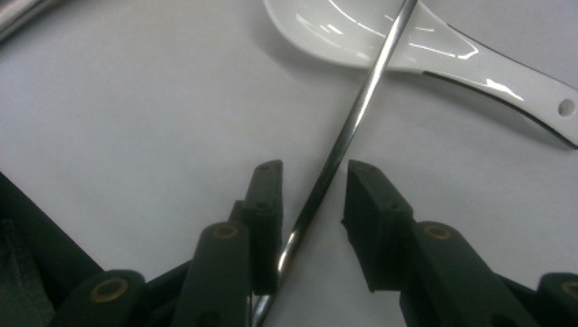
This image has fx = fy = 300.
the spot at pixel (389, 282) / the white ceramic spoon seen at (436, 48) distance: 81 mm
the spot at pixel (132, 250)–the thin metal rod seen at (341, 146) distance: 95 mm
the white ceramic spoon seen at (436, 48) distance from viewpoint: 104 mm
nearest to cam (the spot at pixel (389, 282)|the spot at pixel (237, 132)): The spot at pixel (389, 282)
